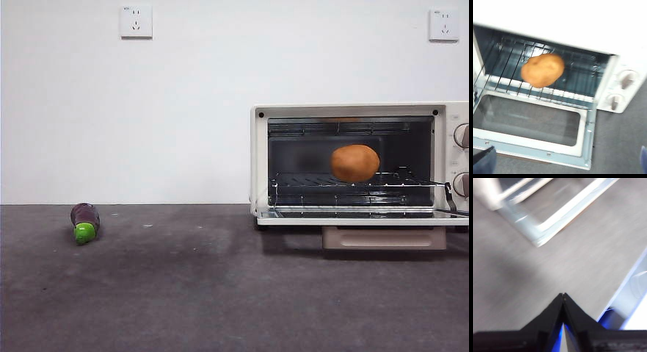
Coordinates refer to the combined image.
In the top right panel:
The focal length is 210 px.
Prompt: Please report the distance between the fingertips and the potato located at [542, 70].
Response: 296 mm

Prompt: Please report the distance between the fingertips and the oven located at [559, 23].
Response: 295 mm

